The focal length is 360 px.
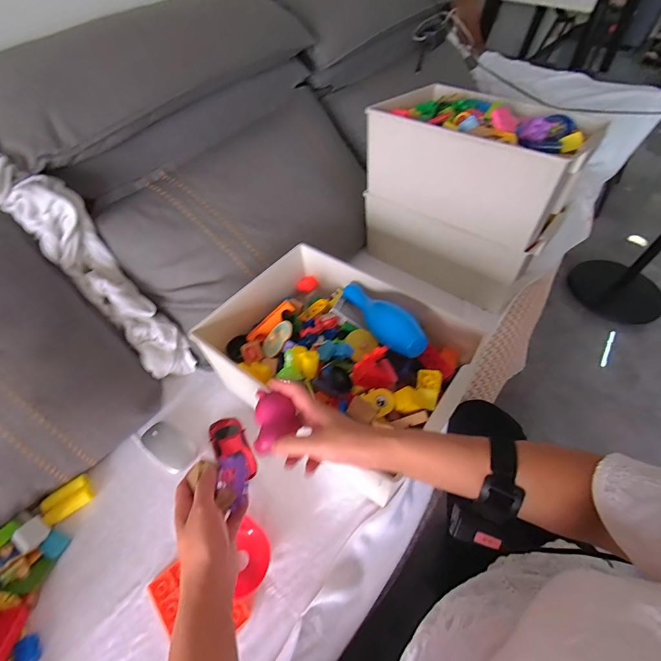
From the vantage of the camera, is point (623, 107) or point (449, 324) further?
point (623, 107)

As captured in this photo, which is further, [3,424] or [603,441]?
[603,441]

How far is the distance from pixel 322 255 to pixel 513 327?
1.558 ft

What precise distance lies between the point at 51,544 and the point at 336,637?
44.2 centimetres

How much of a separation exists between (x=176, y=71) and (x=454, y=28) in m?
1.062

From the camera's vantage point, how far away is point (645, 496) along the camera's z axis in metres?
0.258

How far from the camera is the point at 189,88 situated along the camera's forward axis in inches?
29.30

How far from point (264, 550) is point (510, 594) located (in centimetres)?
31.6

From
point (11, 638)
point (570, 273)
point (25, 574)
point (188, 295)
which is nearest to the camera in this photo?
point (11, 638)

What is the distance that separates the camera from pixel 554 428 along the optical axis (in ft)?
3.624

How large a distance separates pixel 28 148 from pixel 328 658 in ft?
2.859

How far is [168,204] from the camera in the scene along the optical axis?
2.302 feet

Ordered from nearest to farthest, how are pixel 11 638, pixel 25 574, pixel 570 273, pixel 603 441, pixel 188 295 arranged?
pixel 11 638
pixel 25 574
pixel 188 295
pixel 603 441
pixel 570 273

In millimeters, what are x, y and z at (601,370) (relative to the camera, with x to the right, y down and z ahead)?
(918, 135, 1218)

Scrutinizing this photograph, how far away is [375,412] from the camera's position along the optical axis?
1.717 ft

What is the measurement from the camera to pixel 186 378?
0.755 m

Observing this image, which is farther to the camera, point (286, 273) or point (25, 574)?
point (286, 273)

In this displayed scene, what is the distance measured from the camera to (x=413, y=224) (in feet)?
2.718

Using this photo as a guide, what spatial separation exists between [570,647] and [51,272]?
2.575 ft

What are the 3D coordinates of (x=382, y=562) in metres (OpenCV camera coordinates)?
(0.080, 0.357, 0.552)

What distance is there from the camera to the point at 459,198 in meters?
0.711

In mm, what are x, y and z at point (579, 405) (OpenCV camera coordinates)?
(795, 240, 1148)

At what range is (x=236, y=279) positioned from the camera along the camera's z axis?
0.735 metres
